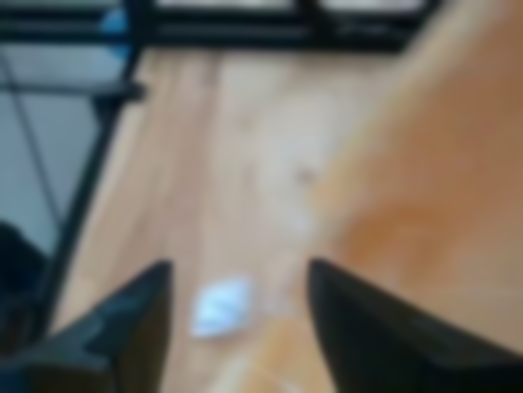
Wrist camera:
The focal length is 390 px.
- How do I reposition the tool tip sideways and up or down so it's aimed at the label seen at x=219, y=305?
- left: 1 mm and down: 98 mm
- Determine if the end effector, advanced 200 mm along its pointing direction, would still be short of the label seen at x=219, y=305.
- no
